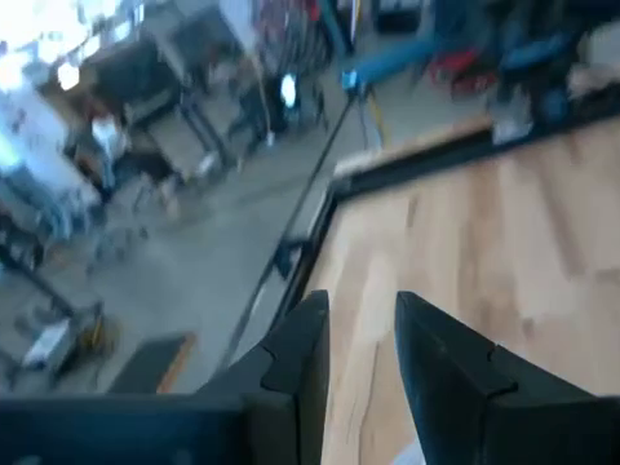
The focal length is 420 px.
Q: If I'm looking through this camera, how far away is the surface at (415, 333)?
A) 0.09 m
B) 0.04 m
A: A)
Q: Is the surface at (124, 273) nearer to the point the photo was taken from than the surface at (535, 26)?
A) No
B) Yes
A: A)
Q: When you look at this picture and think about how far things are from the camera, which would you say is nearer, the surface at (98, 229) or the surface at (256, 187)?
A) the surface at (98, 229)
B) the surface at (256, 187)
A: B)
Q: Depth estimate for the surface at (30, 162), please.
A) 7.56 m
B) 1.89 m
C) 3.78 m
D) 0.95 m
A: C)
